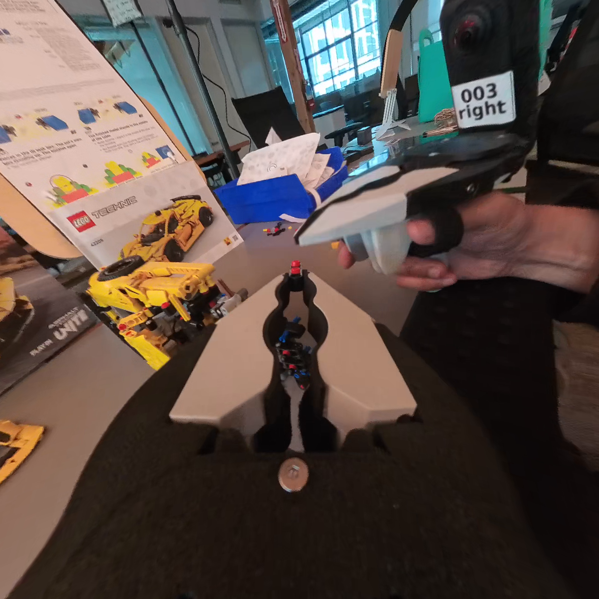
**Distance of the point at column 545, row 104 from the lens?
[A] 23.2 in [B] 36.1 in [C] 56.3 in [D] 14.9 in**
[B]

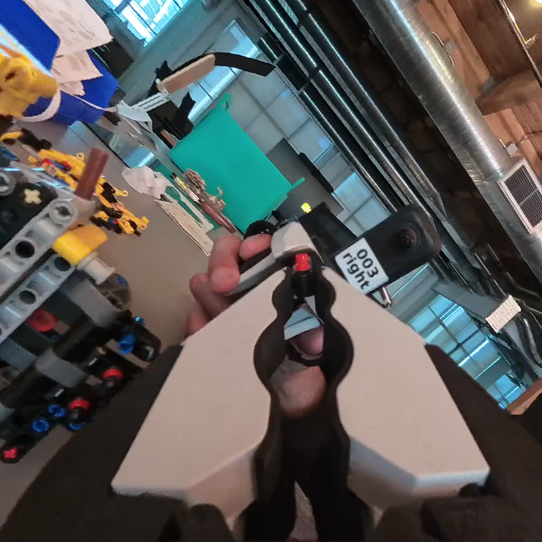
**Distance of the point at column 448, row 138 from the lens?
[A] 148.0 in [B] 295.6 in**
[A]

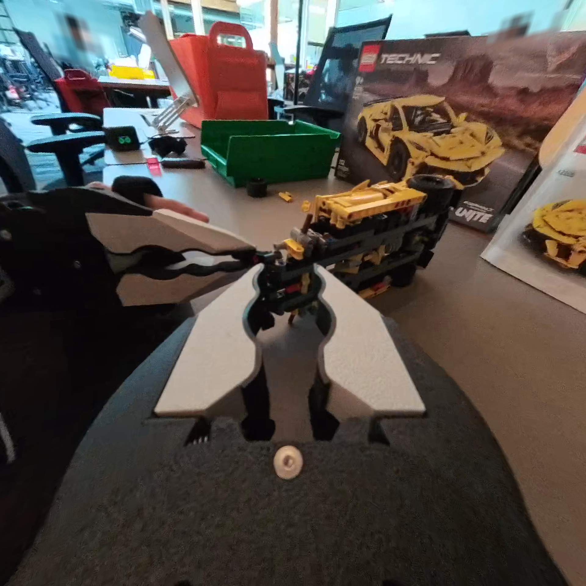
**Distance of the point at column 327, row 318 from the lens?
[A] 7.3 in [B] 3.9 in**
[B]

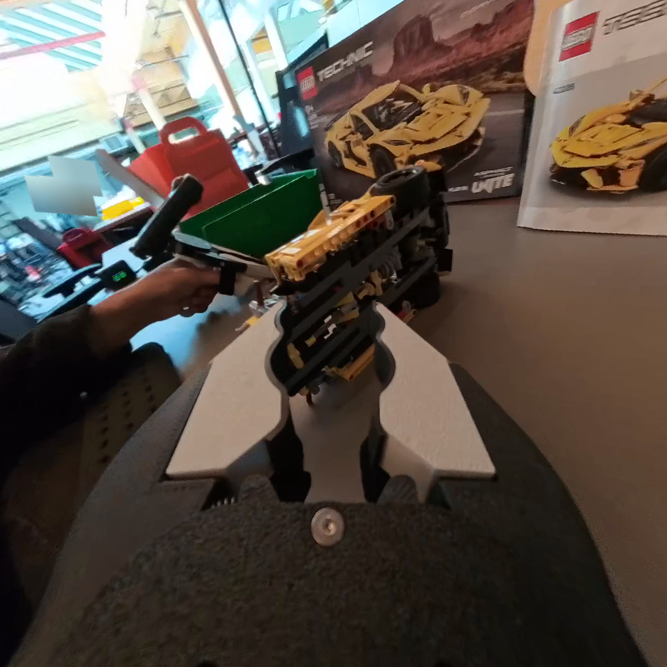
**Distance of the point at column 267, row 204 from the lens?
[A] 22.1 in [B] 46.9 in**
[A]

